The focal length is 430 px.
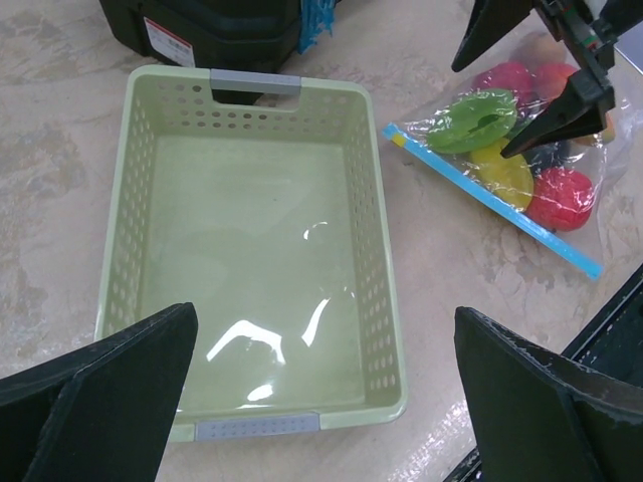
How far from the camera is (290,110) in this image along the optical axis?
42.3cm

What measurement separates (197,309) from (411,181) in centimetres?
26.0

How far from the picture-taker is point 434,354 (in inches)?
15.87

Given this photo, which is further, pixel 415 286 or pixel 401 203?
pixel 401 203

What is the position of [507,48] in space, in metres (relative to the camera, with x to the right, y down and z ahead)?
(0.259, -0.267, 0.586)

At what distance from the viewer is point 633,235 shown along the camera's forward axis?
498 millimetres

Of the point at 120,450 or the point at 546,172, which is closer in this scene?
the point at 120,450

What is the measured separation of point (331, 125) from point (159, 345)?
0.359 meters

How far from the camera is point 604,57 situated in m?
0.268

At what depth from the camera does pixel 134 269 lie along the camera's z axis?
1.190 ft

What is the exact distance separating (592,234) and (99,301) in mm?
506

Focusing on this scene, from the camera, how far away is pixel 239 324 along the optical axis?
15.13 inches

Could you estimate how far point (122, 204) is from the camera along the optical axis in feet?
1.092

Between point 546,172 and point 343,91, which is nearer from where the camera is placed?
point 343,91

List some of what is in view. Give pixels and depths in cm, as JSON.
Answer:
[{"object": "bag", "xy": [557, 197], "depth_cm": 42.5}]

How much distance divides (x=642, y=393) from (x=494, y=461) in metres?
0.043

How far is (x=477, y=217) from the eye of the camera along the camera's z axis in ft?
1.545

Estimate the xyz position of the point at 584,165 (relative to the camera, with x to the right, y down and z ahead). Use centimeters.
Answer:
(27.3, -7.9, 43.2)
